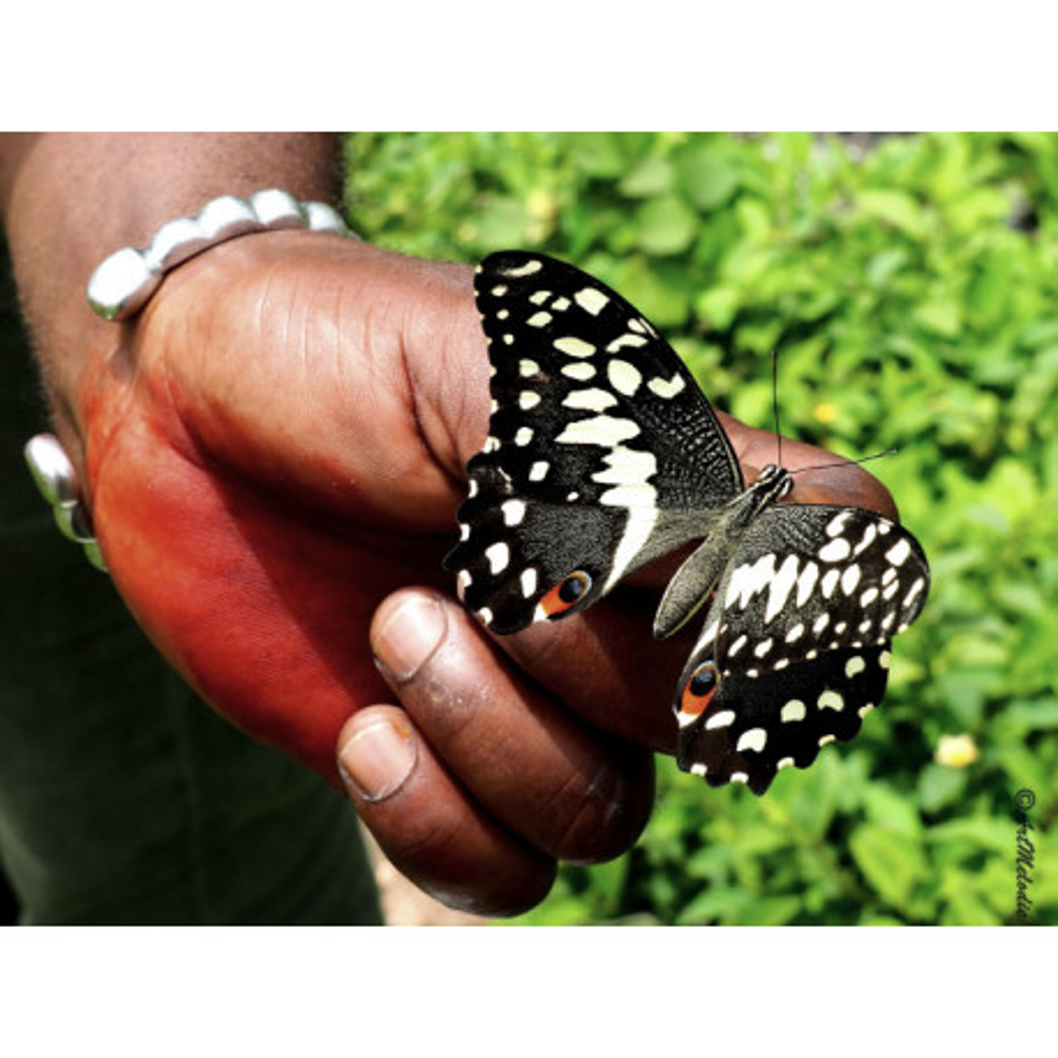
Measure longest side of the white beaded bracelet at pixel column 137, row 289.
(A) 2.1 cm
(B) 3.7 cm
(C) 10.9 cm
(D) 6.3 cm
Answer: D
How far into the scene is the white beaded bracelet at pixel column 137, row 289, counting from the camera?
(A) 67.7 cm
(B) 33.6 cm
Answer: B
